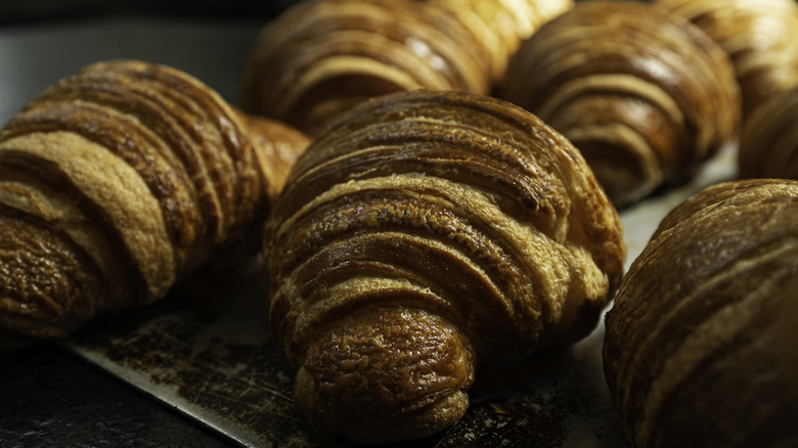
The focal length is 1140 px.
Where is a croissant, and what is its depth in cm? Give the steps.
Location: (430, 259)
Edge pixels: (295, 382), (571, 145)
Size in the image = sqrt((571 - 295)**2 + (382 - 145)**2) = 364 px
Physical size ~ 8.5 cm
Distance = focal length * physical size / size in the image = 1140 * 8.5 / 364 = 26.6 cm
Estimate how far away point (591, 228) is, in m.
0.276
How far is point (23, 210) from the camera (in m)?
0.287
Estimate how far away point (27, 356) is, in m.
0.291
